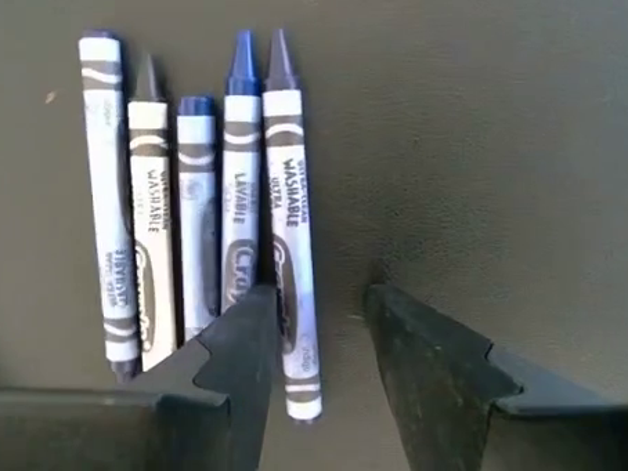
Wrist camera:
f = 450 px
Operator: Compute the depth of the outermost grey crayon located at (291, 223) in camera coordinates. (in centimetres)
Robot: The camera is separated from the outermost grey crayon located at (291, 223) by 10.0 centimetres.
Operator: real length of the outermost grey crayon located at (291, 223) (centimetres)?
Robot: The span of the outermost grey crayon located at (291, 223) along its longest direction is 9.2 centimetres.
